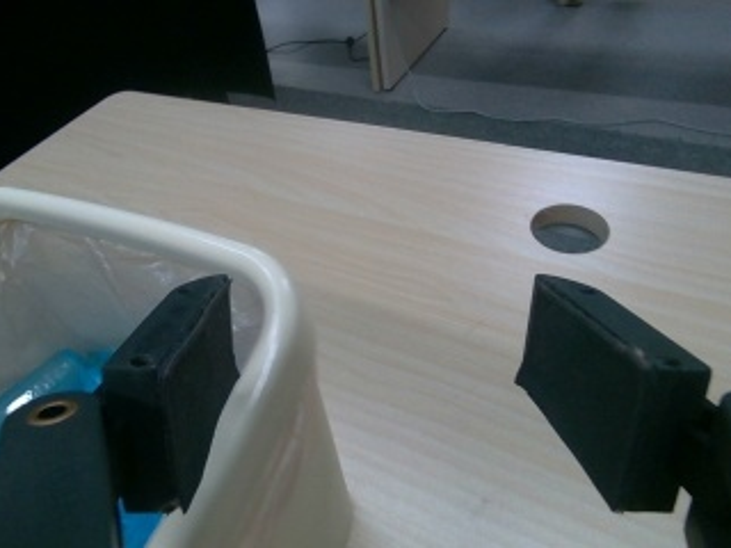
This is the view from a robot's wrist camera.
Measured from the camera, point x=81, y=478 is 50 millimetres away.
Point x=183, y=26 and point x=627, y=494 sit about 1541 millimetres from each other.
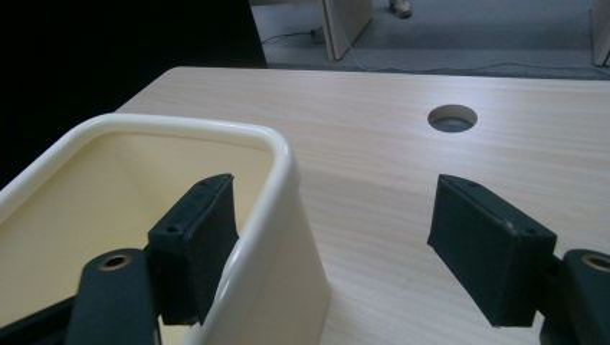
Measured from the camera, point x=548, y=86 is 339 millimetres away.
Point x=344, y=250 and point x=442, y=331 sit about 91 millimetres from each other.
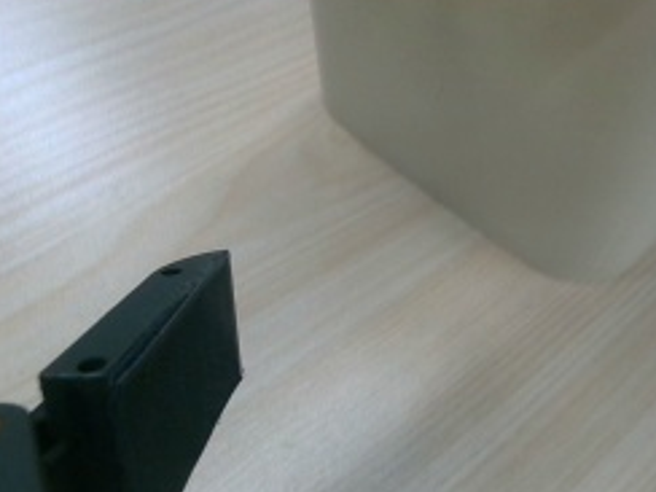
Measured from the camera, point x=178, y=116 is 230 millimetres away.
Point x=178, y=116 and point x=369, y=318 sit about 114 millimetres from each other.
